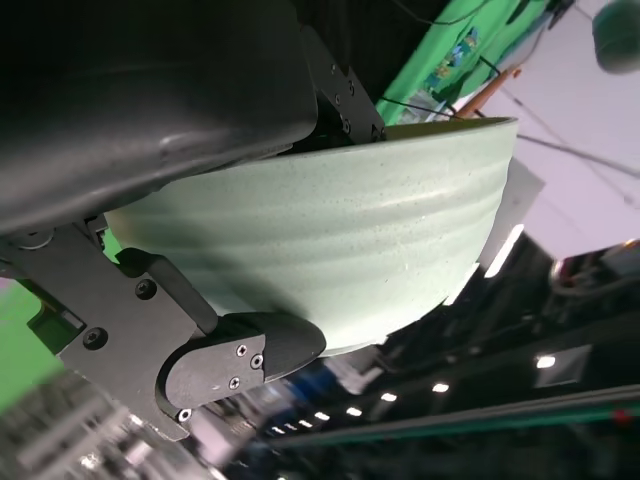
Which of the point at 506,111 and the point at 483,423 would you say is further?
the point at 483,423

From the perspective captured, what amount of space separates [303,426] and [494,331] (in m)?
2.72

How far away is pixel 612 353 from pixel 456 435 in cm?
157.7

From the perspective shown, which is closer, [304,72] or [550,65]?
[304,72]

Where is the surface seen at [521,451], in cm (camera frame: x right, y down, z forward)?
(161.3, 174.4, 321.3)

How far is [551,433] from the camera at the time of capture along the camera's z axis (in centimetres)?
310.9

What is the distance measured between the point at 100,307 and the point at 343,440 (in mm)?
5283

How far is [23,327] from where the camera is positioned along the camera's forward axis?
1.608 ft

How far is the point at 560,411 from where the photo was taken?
120.79 inches

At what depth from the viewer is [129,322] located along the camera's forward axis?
0.07 metres

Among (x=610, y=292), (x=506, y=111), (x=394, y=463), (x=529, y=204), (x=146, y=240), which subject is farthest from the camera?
(x=394, y=463)

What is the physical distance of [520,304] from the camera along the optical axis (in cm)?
428.5

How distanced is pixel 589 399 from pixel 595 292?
1.20 meters

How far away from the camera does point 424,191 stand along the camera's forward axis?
97 millimetres

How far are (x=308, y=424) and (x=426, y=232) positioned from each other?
5584 mm

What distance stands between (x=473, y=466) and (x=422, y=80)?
3.74 metres

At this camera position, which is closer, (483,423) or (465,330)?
(483,423)

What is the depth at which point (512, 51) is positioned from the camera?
1.20m

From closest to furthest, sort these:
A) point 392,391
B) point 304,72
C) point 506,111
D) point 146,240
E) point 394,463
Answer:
1. point 304,72
2. point 146,240
3. point 506,111
4. point 394,463
5. point 392,391

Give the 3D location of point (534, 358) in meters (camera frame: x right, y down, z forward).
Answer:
(1.998, 1.130, 3.744)

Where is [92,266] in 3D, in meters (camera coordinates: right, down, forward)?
(-0.039, 0.004, 0.065)

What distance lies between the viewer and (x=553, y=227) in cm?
194.2

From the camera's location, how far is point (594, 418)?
116.24 inches
